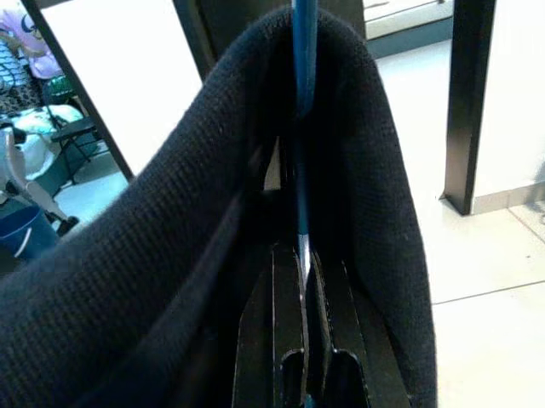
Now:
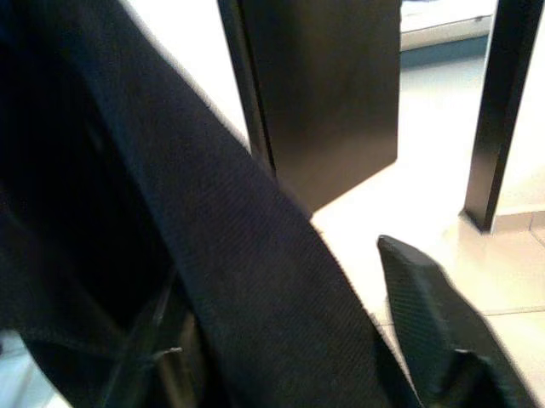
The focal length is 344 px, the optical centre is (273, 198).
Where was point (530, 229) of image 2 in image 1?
[507, 206]
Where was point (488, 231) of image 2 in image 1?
[468, 212]
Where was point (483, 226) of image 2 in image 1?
[463, 208]
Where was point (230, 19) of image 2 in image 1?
[193, 30]
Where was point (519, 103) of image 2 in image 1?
[485, 86]
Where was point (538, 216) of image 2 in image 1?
[514, 193]
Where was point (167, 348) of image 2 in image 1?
on the gripper
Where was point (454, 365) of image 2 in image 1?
on the gripper
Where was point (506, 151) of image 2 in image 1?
[477, 134]
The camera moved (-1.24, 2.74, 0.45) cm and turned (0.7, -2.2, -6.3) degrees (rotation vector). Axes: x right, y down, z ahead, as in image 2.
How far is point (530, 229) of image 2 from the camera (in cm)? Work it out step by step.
In image 1: (507, 206)
Lens distortion: small
With the camera's turn undone = (507, 206) rotated by (-0.7, 2.2, 6.3) degrees = (524, 238)
Shift in y = 238 - 229 = 9 px, too small to triangulate
Depth by eye ≈ 107.2 cm
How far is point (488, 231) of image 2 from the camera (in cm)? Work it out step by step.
In image 1: (468, 212)
Lens distortion: small
With the camera's turn undone = (468, 212) rotated by (-0.7, 2.2, 6.3) degrees = (483, 239)
Shift in y = 239 - 231 = 8 px, too small to triangulate
Depth by eye ≈ 109.4 cm
